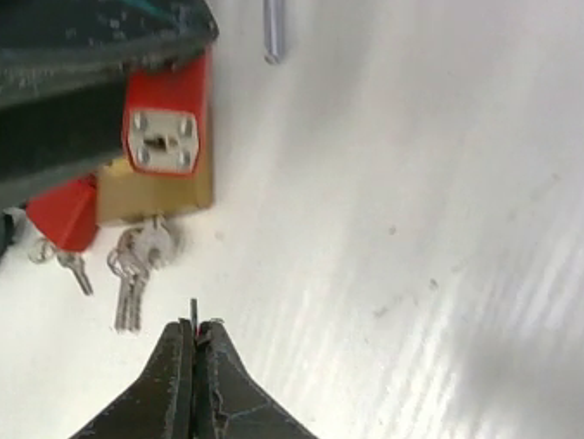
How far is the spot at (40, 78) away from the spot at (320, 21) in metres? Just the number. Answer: 0.127
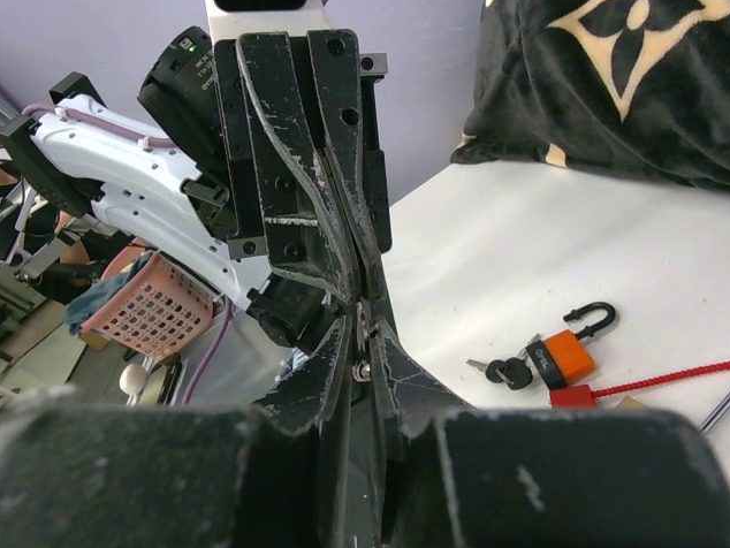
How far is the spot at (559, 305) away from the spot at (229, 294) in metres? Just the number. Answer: 0.343
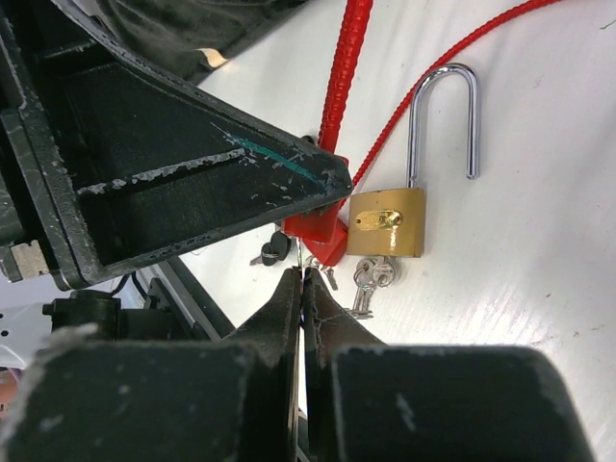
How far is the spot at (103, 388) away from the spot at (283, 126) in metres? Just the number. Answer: 0.367
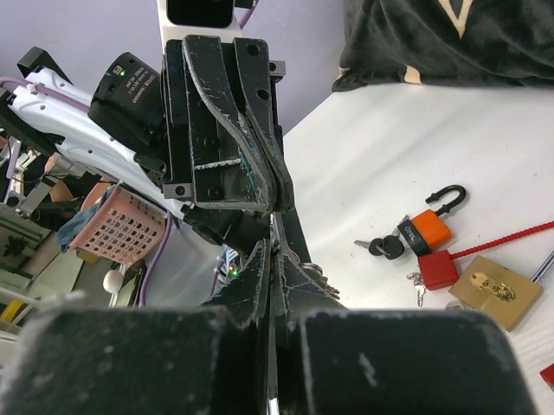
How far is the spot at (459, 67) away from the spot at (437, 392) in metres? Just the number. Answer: 0.495
